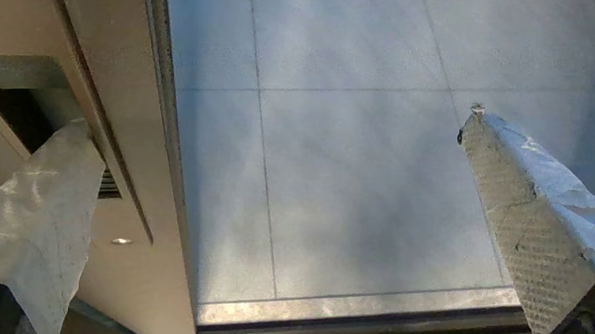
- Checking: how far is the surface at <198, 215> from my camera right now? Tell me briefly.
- 1.19 meters from the camera.
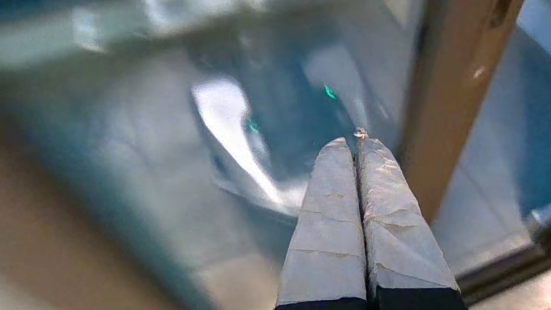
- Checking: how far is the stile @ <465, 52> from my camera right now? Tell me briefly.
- 0.41 meters from the camera.
